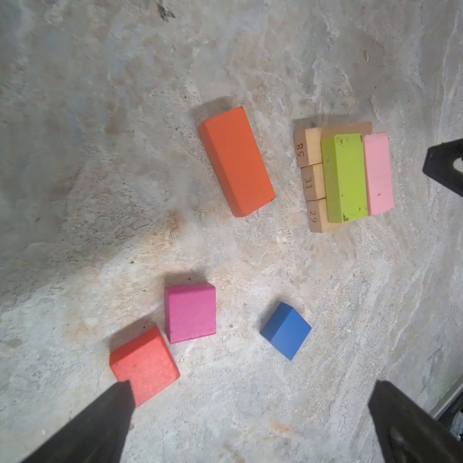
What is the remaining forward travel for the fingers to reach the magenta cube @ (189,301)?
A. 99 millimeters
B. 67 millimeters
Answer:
B.
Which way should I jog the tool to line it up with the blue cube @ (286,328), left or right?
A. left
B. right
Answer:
B.
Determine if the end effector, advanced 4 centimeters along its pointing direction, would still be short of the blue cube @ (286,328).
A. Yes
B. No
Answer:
A.
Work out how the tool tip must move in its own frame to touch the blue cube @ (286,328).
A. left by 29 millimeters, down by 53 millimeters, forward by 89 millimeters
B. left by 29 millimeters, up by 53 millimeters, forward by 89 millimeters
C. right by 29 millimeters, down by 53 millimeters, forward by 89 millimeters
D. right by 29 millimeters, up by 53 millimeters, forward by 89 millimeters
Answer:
C.
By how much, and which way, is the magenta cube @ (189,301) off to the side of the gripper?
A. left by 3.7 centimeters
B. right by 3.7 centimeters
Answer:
A.
